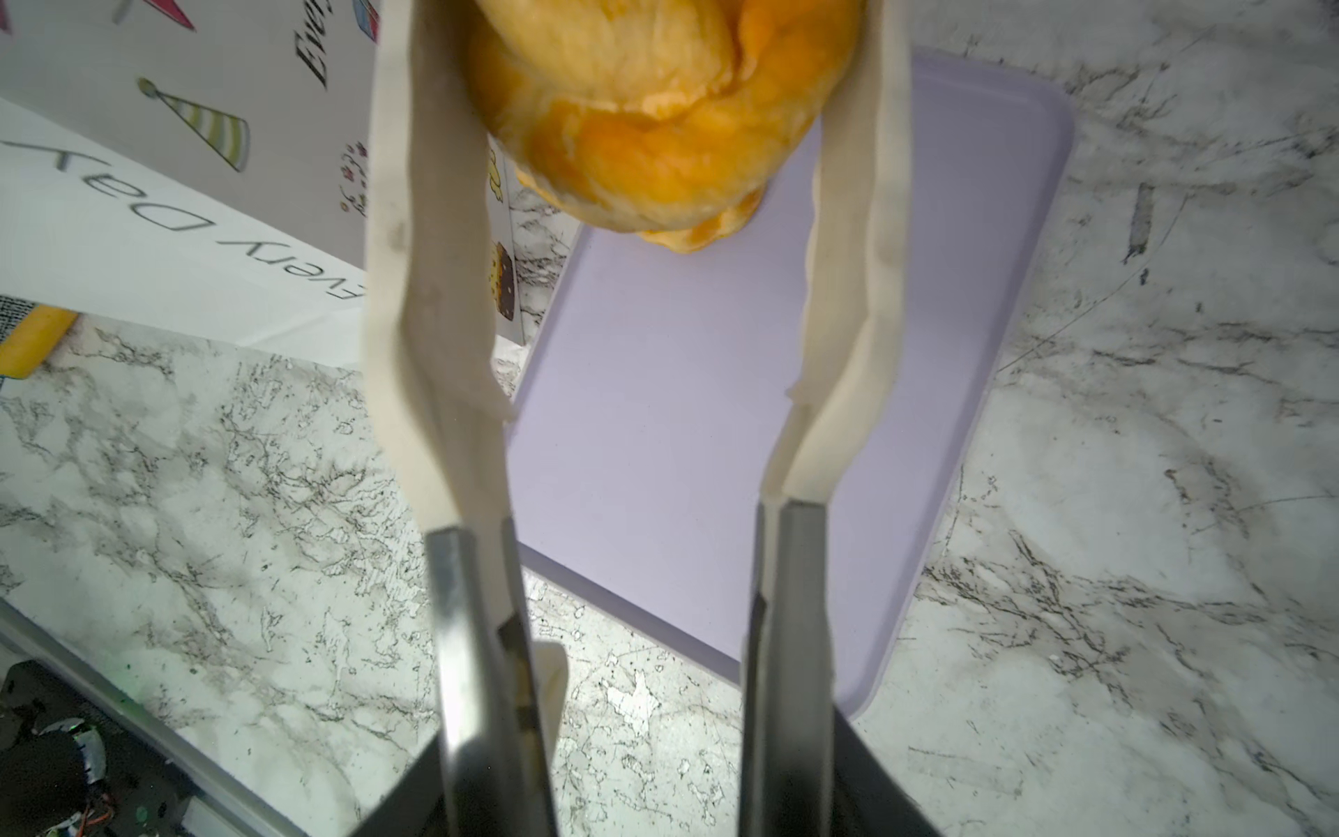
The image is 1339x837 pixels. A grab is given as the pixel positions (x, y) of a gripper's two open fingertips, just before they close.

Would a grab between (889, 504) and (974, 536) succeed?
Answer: Yes

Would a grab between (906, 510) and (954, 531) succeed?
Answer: Yes

